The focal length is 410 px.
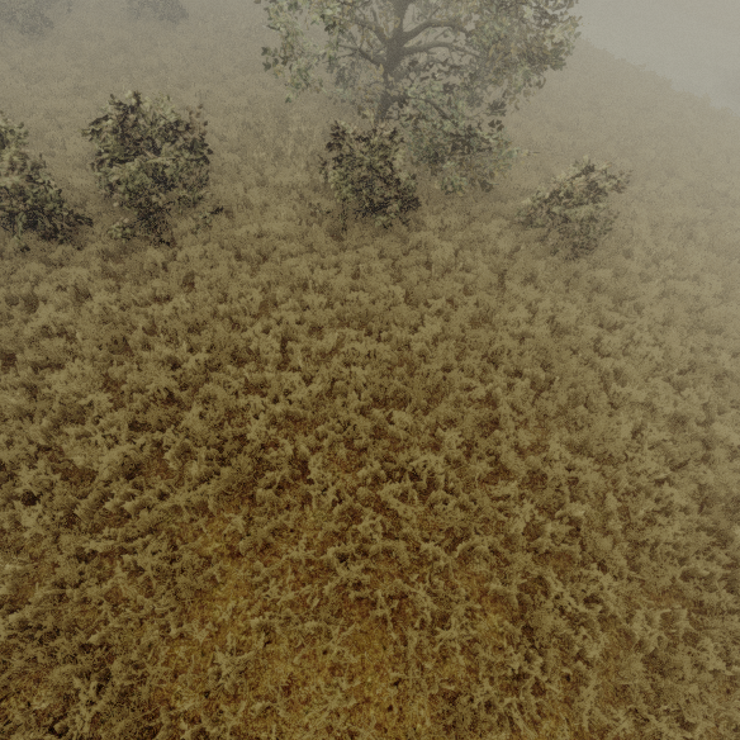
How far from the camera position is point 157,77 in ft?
54.6

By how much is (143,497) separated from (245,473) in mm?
1561

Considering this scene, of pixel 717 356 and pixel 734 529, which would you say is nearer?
pixel 734 529

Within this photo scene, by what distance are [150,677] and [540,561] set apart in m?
5.95

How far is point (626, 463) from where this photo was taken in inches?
301

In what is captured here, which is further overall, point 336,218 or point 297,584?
point 336,218

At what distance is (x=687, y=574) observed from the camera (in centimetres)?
660

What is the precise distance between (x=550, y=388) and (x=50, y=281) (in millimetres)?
11520

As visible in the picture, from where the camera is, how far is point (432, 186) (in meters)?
13.1

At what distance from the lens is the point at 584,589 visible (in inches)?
244

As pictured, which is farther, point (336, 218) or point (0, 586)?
point (336, 218)

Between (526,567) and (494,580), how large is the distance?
54cm

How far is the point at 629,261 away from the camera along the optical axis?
1137 cm

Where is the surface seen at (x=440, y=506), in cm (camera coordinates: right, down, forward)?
(120, 232, 677)

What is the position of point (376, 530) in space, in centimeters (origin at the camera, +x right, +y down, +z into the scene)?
(12, 263, 653)

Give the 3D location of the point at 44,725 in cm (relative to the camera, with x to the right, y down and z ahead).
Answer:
(-398, 437, 494)

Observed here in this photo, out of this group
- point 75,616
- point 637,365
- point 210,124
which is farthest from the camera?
point 210,124

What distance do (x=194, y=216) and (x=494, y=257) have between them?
824 centimetres

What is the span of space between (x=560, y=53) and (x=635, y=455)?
10.3 metres

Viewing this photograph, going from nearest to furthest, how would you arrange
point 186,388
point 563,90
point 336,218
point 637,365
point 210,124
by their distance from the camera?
point 186,388 → point 637,365 → point 336,218 → point 210,124 → point 563,90

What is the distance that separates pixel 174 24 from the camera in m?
22.3

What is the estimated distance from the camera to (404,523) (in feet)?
21.7

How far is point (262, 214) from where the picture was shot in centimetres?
1145
